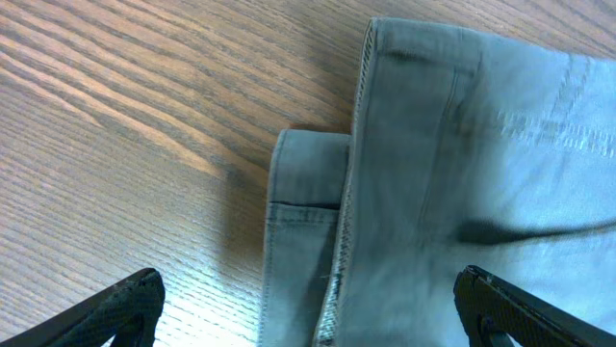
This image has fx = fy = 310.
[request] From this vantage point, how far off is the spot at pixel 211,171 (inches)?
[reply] 7.1 in
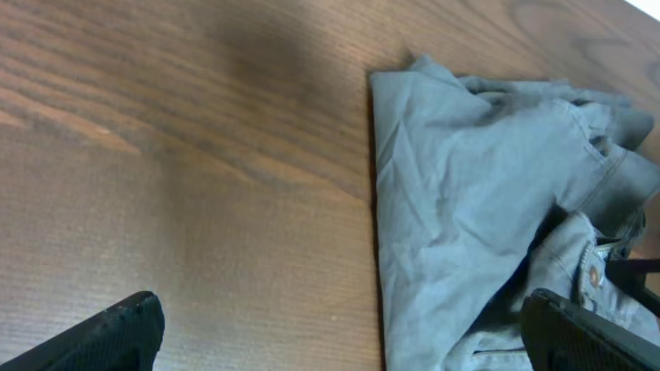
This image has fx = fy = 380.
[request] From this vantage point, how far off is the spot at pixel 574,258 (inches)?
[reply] 13.2 in
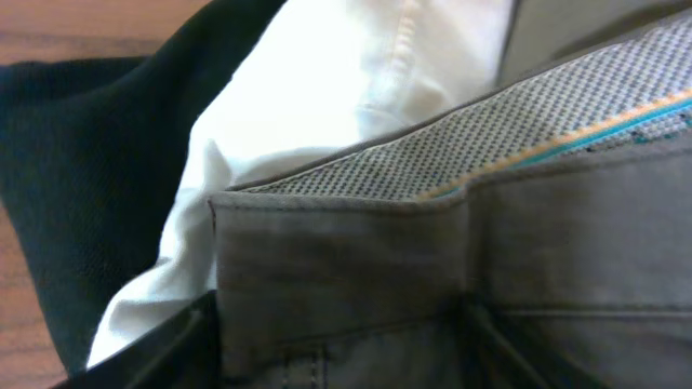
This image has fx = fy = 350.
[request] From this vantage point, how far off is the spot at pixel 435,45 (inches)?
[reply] 4.2 in
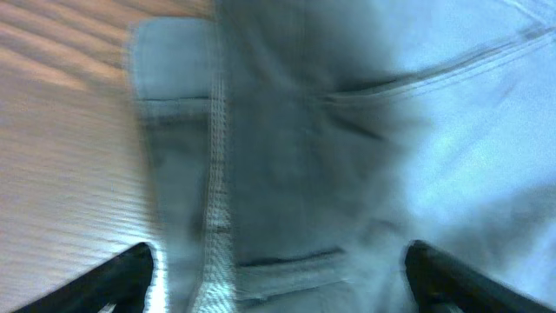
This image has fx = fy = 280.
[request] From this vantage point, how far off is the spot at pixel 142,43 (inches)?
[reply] 5.9 in
